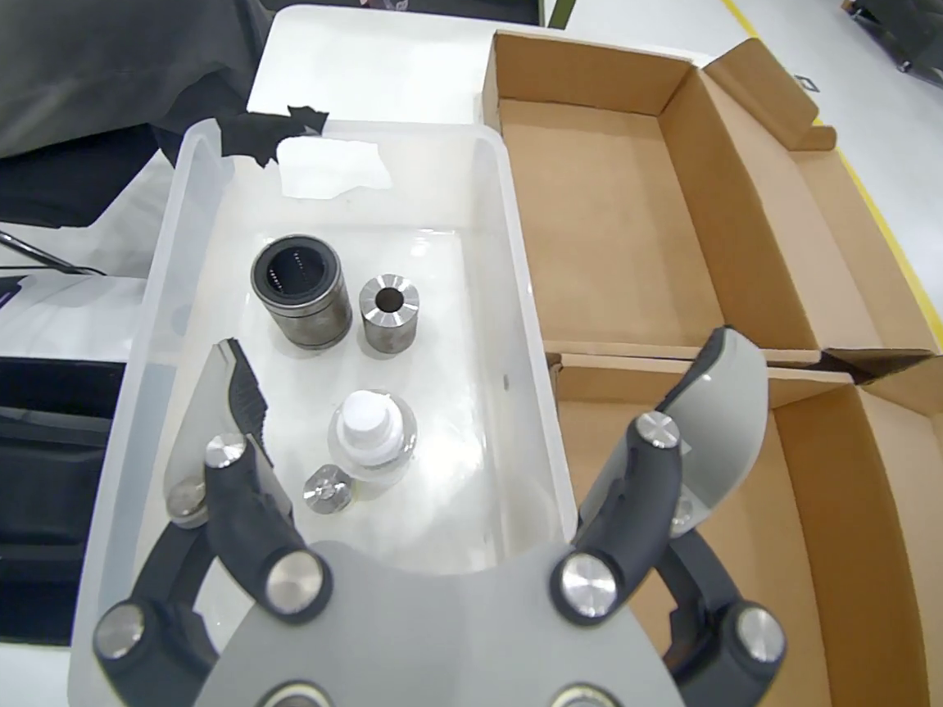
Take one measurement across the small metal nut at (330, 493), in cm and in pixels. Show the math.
Physical size: about 2.5 cm
Edges: (312, 475), (344, 507)
Size in the image = sqrt((344 - 312)^2 + (507 - 475)^2) = 45 px
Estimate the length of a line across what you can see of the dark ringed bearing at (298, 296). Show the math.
Physical size: about 4.8 cm
Edges: (271, 315), (341, 268)
Size in the image = sqrt((341 - 271)^2 + (315 - 268)^2) = 84 px
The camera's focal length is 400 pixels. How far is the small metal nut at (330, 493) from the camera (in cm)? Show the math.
Depth = focal length * physical size / size in the image = 400 * 2.5 / 45 = 22.2 cm
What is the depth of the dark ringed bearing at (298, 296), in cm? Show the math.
Depth = focal length * physical size / size in the image = 400 * 4.8 / 84 = 22.9 cm
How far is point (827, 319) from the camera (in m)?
0.284
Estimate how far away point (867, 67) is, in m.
2.097
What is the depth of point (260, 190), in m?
0.286
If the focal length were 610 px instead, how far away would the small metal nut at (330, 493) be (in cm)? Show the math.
Depth = focal length * physical size / size in the image = 610 * 2.5 / 45 = 33.9 cm
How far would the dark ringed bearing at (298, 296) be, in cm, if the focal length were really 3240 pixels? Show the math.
Depth = focal length * physical size / size in the image = 3240 * 4.8 / 84 = 185.1 cm
